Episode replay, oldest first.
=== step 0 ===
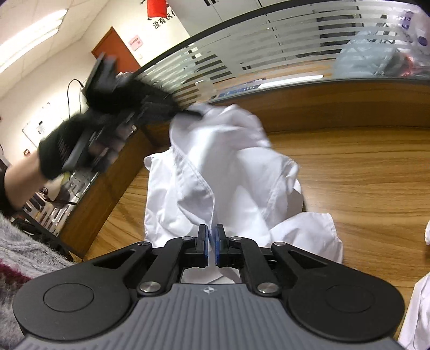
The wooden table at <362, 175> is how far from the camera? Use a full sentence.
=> Along the camera's viewing axis, the wooden table at <362, 175> is 35.7 cm out.
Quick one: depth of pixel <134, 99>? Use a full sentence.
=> Pixel <134, 99> sits 25.8 cm from the camera.
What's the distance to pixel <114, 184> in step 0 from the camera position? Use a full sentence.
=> From where the picture was taken, pixel <114, 184> in step 0 is about 84.3 cm away.
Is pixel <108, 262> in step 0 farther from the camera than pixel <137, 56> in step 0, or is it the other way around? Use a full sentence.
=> Depth comparison of pixel <108, 262> in step 0 and pixel <137, 56> in step 0: the farther is pixel <137, 56> in step 0.
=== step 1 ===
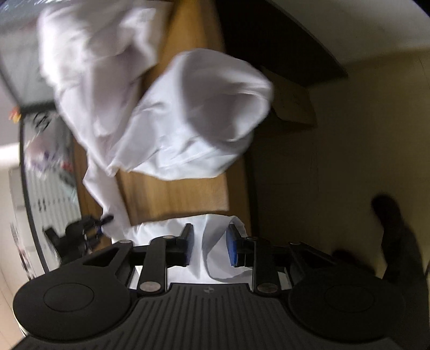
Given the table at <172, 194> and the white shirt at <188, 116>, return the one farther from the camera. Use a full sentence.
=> Comparing how far the table at <172, 194> and the white shirt at <188, 116> are from the camera, the farther is the table.
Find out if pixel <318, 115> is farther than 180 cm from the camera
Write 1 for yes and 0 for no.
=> 0
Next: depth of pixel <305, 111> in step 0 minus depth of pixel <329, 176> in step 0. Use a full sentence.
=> The depth gap between pixel <329, 176> in step 0 and the farther pixel <305, 111> in step 0 is 9.3 cm.
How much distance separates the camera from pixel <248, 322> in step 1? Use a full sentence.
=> Along the camera's viewing axis, pixel <248, 322> in step 1 is 4.7 cm out.
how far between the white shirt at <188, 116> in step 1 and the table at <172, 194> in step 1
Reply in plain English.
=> Straight-line distance, the white shirt at <188, 116> in step 1 to the table at <172, 194> in step 1: 15.2 cm.
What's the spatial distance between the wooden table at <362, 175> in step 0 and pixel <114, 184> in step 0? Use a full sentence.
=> From the wooden table at <362, 175> in step 0 to pixel <114, 184> in step 0 it is 92.8 cm.
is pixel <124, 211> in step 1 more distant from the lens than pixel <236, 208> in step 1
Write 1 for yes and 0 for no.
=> 1
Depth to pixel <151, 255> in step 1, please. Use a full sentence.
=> The estimated depth of pixel <151, 255> in step 1 from the camera is 8.5 cm.
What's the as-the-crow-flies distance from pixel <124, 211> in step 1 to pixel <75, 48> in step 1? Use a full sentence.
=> The real-world distance between pixel <124, 211> in step 1 and pixel <75, 48> in step 1 is approximately 38.5 cm.
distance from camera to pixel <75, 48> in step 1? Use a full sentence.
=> From the lens, pixel <75, 48> in step 1 is about 18.1 cm away.
